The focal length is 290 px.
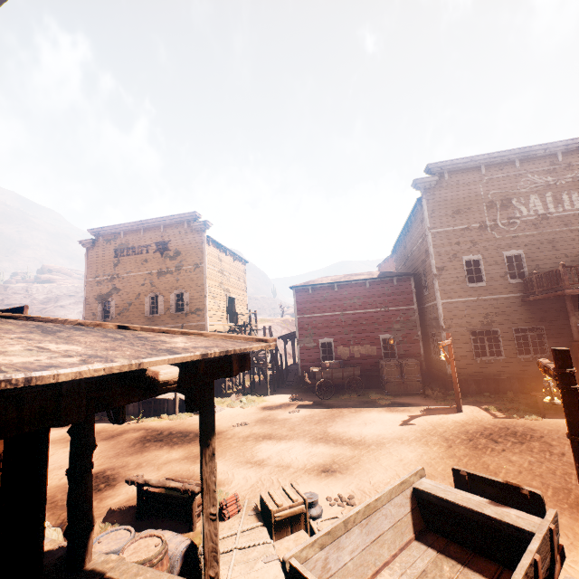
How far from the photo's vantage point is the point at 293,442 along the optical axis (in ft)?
34.1

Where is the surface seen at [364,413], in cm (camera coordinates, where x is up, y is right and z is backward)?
(-571, 343, -1330)

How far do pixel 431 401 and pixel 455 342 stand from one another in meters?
3.38

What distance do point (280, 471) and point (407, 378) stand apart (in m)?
10.7

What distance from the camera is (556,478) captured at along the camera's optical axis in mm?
6941

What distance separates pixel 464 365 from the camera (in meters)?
15.2

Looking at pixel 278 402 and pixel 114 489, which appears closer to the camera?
pixel 114 489

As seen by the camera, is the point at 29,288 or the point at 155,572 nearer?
the point at 155,572

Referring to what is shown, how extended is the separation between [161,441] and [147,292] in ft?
39.7

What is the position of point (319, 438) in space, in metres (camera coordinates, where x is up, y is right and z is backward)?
(-5.47, 1.11, -10.65)

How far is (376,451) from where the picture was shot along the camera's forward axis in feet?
29.9

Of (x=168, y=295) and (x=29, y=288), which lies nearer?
(x=168, y=295)

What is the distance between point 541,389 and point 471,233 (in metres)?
8.48

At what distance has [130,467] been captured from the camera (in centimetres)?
928

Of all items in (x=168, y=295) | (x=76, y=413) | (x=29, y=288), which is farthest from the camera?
(x=29, y=288)

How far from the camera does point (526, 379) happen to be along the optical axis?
1460 centimetres

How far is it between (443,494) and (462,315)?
1367cm

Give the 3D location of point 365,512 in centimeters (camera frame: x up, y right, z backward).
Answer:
(-280, 96, -363)

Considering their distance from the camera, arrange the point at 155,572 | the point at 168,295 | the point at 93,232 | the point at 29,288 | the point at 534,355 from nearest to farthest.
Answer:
the point at 155,572
the point at 534,355
the point at 168,295
the point at 93,232
the point at 29,288

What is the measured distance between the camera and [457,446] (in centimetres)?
909

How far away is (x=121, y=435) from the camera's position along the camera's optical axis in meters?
12.7

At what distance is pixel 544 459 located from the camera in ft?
25.9

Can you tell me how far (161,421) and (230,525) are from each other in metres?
11.5
